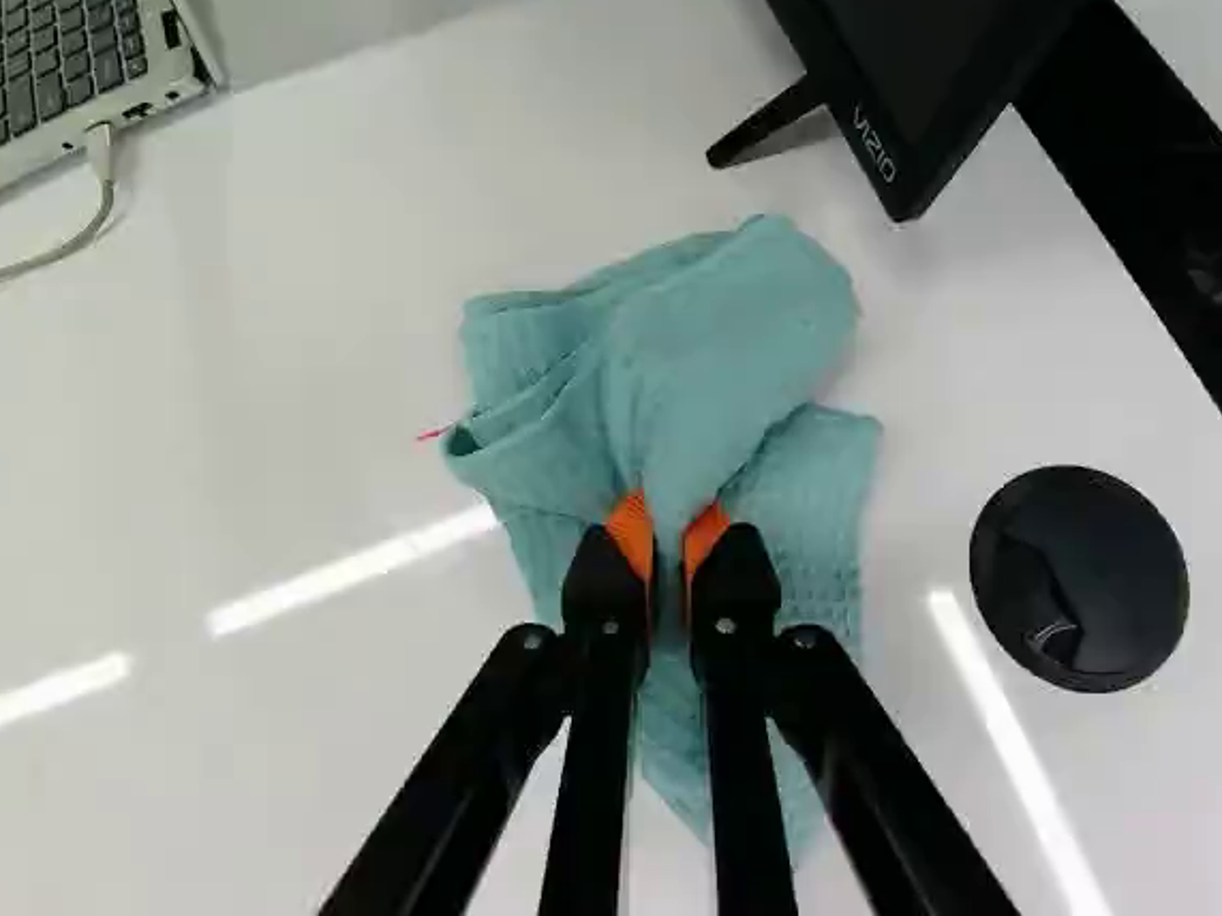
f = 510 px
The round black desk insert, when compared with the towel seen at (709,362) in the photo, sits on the right.
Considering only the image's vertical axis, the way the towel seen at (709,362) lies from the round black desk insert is up.
